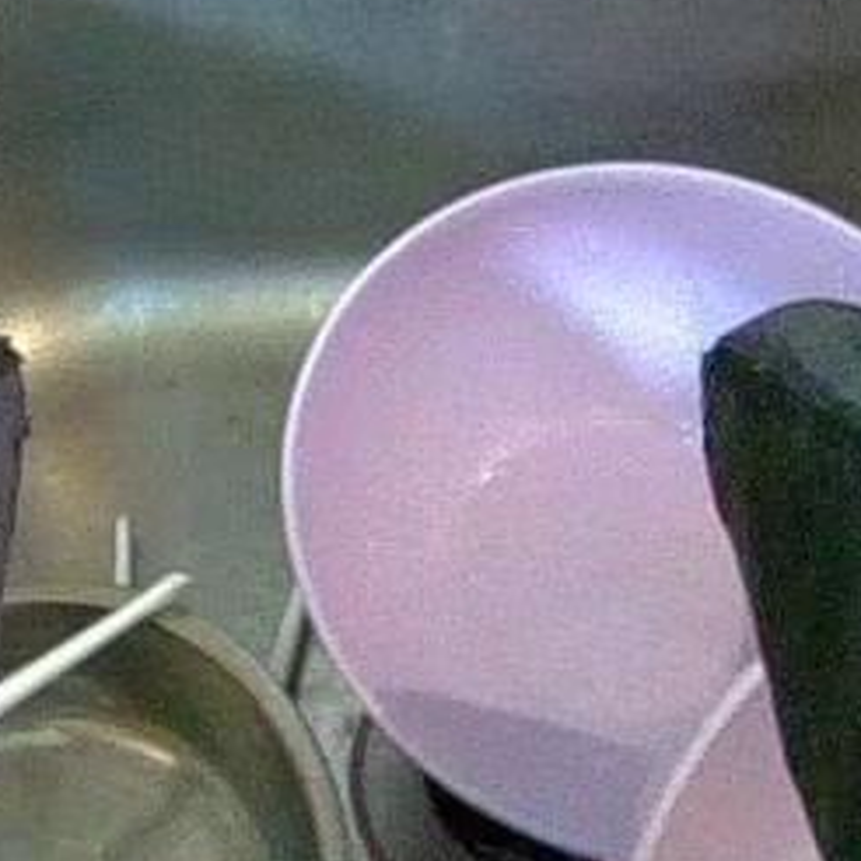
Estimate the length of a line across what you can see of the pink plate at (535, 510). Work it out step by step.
Actual size ≈ 13.6 cm
Opposite edges: (370, 709), (794, 201)
Size in the image = √((794 - 370)² + (709 - 201)²) = 662 px
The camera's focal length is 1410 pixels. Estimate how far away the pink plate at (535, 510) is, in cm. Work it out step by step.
Distance = focal length × actual size / size in the image = 1410 × 13.6 / 662 = 29.0 cm
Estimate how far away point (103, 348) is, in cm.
39.5
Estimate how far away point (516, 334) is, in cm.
30.3
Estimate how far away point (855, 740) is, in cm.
8.0
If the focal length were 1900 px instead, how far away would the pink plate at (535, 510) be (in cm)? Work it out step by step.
Distance = focal length × actual size / size in the image = 1900 × 13.6 / 662 = 39.0 cm
